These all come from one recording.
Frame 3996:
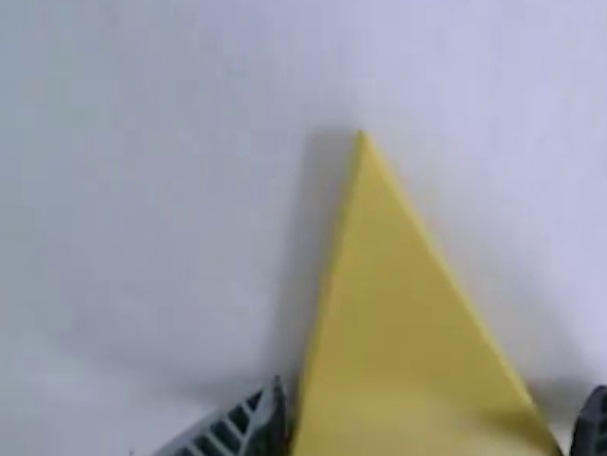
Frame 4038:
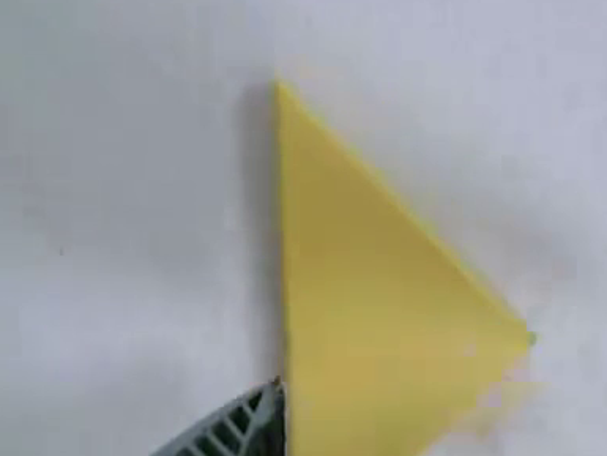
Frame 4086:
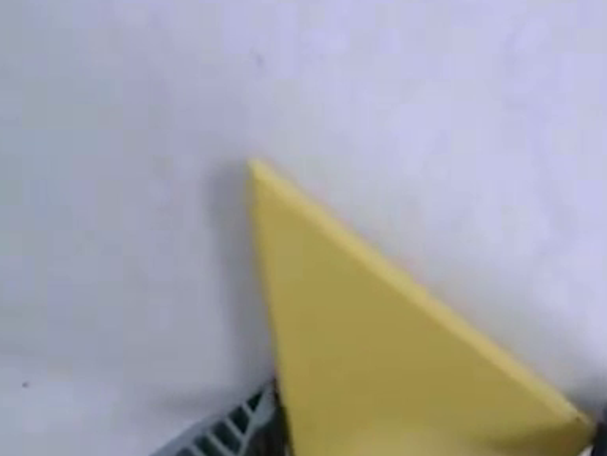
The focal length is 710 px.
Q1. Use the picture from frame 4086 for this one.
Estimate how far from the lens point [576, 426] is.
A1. about 11.0 cm

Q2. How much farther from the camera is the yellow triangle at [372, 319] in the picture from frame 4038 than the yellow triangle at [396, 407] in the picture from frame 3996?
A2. 2.7 cm

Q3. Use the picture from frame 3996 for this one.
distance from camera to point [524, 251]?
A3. about 11.1 cm

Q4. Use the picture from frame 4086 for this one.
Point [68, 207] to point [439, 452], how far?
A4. about 7.0 cm

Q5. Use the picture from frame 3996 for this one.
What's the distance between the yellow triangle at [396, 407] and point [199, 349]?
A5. about 3.4 cm

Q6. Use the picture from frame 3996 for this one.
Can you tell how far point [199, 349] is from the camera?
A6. about 11.7 cm

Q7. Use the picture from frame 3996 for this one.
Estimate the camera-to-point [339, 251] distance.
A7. about 10.9 cm

